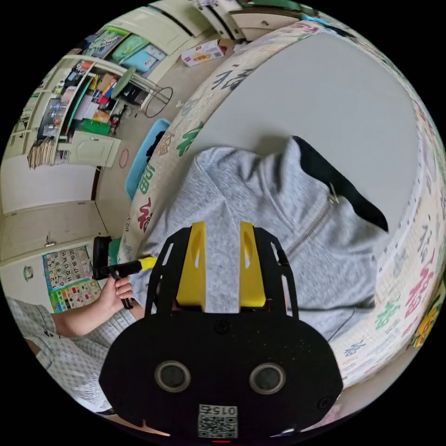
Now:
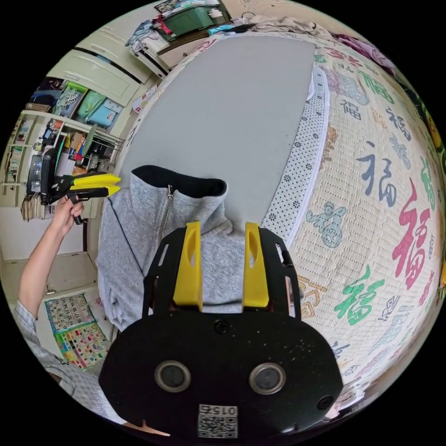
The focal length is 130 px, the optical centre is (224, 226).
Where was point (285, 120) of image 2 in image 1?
out of view
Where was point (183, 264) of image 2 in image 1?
moved
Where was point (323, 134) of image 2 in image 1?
out of view
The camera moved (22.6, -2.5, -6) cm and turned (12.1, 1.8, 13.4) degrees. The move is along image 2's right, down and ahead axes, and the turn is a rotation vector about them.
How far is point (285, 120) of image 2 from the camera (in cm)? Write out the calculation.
Match in image 1: out of view, so can't triangulate
Depth: about 15.2 cm
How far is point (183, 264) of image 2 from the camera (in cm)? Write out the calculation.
Match in image 1: it moved, so can't triangulate
Depth: about 7.7 cm
